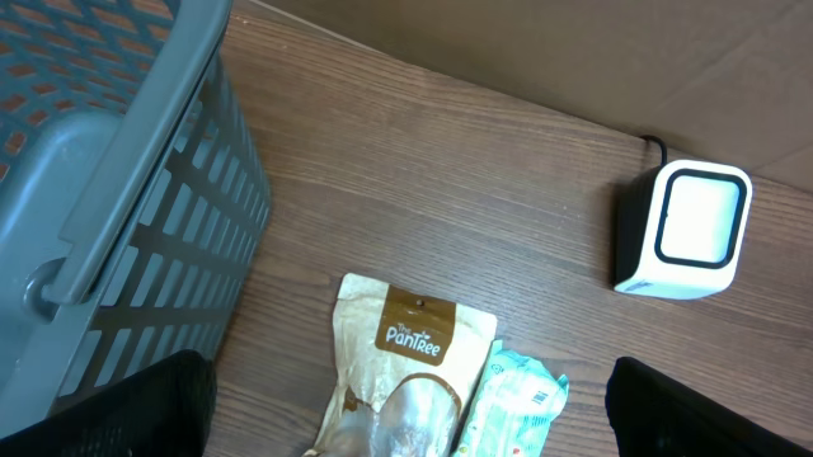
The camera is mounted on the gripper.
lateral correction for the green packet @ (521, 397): Right
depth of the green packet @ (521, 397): 37.4 cm
